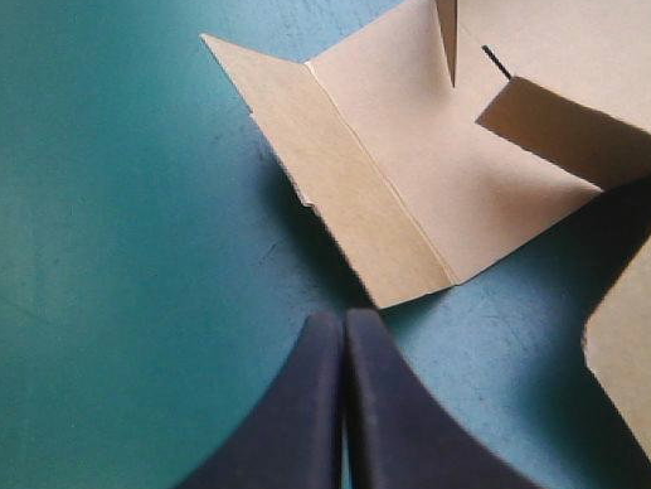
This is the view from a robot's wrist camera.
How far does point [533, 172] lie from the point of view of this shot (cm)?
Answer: 36.9 centimeters
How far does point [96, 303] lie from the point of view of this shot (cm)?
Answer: 37.5 centimeters
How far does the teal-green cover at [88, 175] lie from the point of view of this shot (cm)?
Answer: 40.7 centimeters
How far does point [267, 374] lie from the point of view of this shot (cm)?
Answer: 35.1 centimeters
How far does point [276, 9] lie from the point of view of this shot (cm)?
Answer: 44.7 centimeters
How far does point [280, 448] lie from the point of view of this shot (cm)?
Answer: 7.6 centimeters
